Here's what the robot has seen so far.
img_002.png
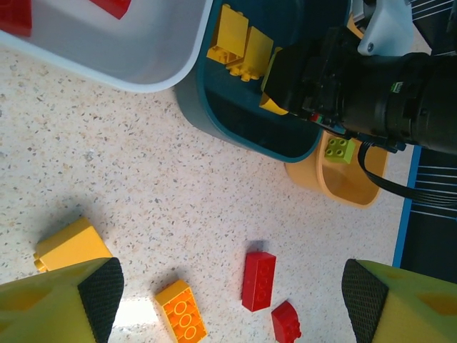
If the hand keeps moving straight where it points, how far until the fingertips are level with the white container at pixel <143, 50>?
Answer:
Roughly 197 mm ahead of the tips.
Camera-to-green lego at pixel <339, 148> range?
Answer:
Depth: 401 mm.
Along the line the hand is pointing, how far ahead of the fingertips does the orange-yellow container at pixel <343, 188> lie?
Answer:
302 mm more.
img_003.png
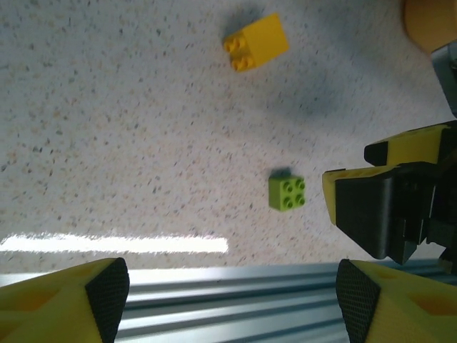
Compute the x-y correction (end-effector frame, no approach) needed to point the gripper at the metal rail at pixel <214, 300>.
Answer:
Adjust 18 mm left and 171 mm down.
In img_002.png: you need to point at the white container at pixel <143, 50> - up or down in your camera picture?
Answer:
Go up to aim at the white container at pixel <143, 50>.
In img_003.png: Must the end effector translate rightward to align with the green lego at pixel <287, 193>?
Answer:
Yes
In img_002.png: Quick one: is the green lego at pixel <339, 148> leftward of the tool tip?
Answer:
No
